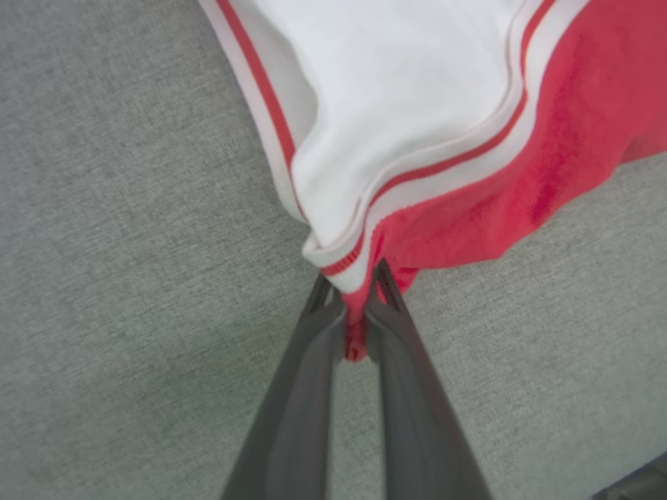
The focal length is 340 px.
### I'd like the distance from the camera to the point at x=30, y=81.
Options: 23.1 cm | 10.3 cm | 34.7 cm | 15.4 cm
10.3 cm

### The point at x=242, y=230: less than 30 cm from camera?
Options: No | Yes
Yes

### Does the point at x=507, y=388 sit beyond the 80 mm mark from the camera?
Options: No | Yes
Yes

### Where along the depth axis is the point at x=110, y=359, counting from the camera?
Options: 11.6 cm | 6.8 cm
11.6 cm

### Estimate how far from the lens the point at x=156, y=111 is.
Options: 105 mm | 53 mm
105 mm

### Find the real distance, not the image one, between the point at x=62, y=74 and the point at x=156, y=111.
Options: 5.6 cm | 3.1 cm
3.1 cm

